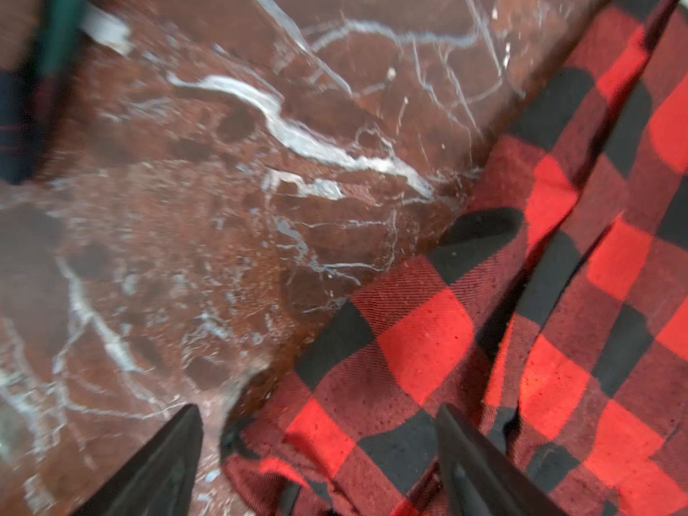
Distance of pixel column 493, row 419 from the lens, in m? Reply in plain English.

In camera coordinates, pixel column 493, row 419 has a depth of 0.136 metres.

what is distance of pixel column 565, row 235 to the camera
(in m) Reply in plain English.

In camera coordinates, pixel column 565, row 235 has a depth of 0.137 metres.

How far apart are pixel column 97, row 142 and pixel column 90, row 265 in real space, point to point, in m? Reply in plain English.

A string stretched from pixel column 97, row 142 to pixel column 90, row 265 would measure 0.048 metres.

